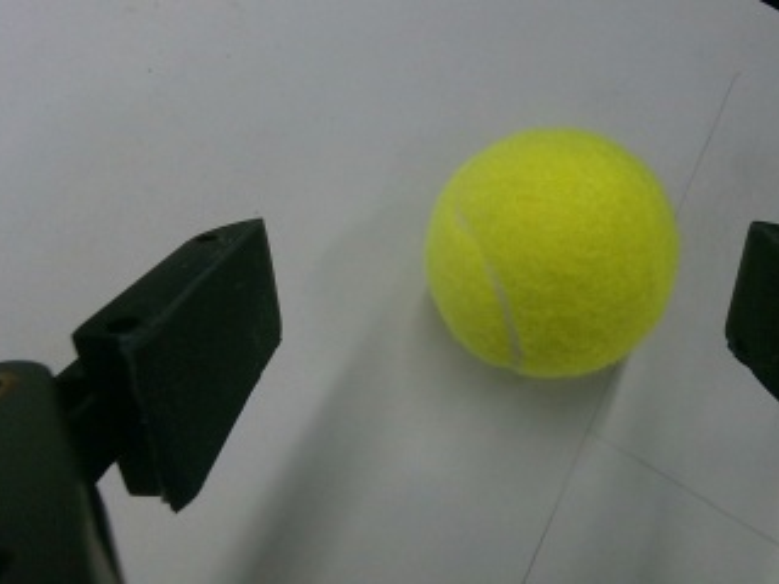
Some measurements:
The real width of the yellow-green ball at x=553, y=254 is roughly 6 centimeters.
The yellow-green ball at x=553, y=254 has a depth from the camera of 11 centimeters.
